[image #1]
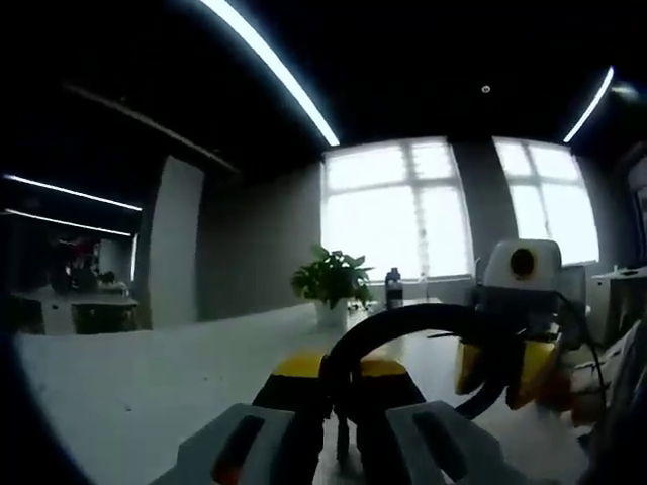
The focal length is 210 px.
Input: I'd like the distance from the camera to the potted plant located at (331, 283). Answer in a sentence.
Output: In camera coordinates, the potted plant located at (331, 283) has a depth of 89 cm.
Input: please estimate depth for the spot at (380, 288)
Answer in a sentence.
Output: The spot at (380, 288) sits 227 cm from the camera.
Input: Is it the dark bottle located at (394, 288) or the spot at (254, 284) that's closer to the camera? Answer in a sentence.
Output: In the comparison between the dark bottle located at (394, 288) and the spot at (254, 284), the closer to the camera is the dark bottle located at (394, 288).
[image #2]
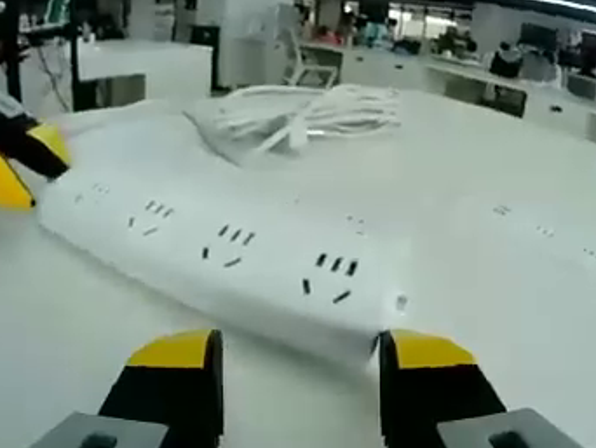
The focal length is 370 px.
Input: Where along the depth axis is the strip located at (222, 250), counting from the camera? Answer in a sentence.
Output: The strip located at (222, 250) sits 16 cm from the camera.
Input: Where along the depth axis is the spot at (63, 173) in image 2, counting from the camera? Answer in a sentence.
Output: As far as I can tell, the spot at (63, 173) in image 2 is 21 cm from the camera.
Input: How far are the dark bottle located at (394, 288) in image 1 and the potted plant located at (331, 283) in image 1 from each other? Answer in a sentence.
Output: The distance separating the dark bottle located at (394, 288) in image 1 and the potted plant located at (331, 283) in image 1 is roughly 26 cm.
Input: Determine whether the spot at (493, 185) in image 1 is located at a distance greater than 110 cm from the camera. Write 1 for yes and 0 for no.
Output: 1
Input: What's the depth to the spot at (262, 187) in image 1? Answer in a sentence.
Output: The range from the camera to the spot at (262, 187) in image 1 is 292 cm.
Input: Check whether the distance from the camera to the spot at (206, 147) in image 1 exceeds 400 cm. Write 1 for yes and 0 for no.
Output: 0
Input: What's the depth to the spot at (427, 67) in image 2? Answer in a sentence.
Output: The distance between the lens and the spot at (427, 67) in image 2 is 235 cm.
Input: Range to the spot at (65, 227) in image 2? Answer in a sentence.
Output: The depth of the spot at (65, 227) in image 2 is 18 cm.
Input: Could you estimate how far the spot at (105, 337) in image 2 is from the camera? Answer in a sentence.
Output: The distance between the camera and the spot at (105, 337) in image 2 comes out to 13 cm.
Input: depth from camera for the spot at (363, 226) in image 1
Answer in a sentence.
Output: The z-distance from the camera to the spot at (363, 226) in image 1 is 241 cm.
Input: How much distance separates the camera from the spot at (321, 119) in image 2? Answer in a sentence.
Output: The distance between the lens and the spot at (321, 119) in image 2 is 37 cm.
